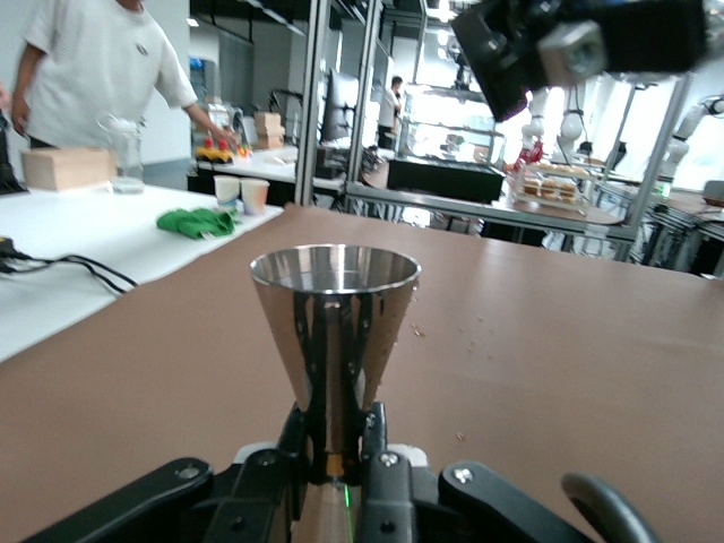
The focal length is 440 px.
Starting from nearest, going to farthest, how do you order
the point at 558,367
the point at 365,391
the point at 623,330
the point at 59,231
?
1. the point at 365,391
2. the point at 558,367
3. the point at 623,330
4. the point at 59,231

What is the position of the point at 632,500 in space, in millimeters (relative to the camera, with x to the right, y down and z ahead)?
(236, 198, 383)

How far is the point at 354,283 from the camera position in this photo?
14.3cm

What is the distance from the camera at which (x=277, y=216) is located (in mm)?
1170

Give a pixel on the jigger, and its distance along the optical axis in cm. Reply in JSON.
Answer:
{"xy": [334, 322], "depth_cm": 10.7}

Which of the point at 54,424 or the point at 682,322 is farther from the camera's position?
the point at 682,322

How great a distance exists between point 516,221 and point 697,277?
0.73 meters

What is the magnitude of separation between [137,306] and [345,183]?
1.38 metres

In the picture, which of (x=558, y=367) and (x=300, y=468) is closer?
(x=300, y=468)

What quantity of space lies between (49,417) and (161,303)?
25.0 centimetres

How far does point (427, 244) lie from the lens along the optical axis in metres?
1.09

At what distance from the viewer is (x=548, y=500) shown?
0.37 meters

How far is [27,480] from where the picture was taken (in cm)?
32.5

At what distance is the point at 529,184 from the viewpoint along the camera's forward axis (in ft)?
6.50

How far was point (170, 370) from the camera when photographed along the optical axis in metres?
0.47

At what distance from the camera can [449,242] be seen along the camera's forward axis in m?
1.14

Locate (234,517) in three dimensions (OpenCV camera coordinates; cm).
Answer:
(-2.7, 4.9, 8.8)

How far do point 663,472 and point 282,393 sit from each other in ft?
1.27
